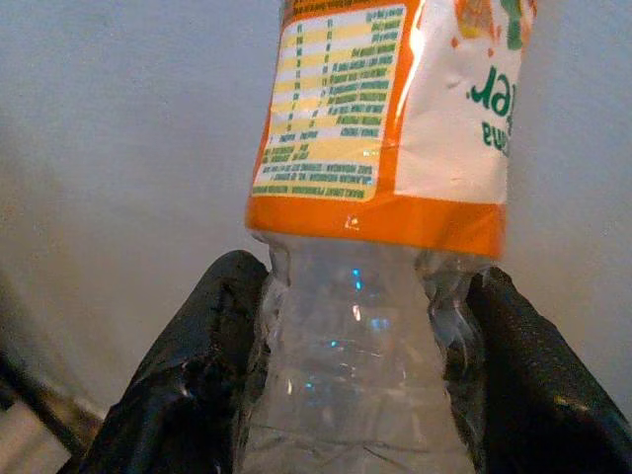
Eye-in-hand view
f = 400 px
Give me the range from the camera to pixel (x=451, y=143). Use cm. 6.8
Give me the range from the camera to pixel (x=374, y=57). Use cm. 6.9
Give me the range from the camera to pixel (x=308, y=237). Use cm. 6.9
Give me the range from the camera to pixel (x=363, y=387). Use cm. 7.1
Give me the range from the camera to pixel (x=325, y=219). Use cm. 6.6
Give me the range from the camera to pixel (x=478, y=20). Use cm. 6.9
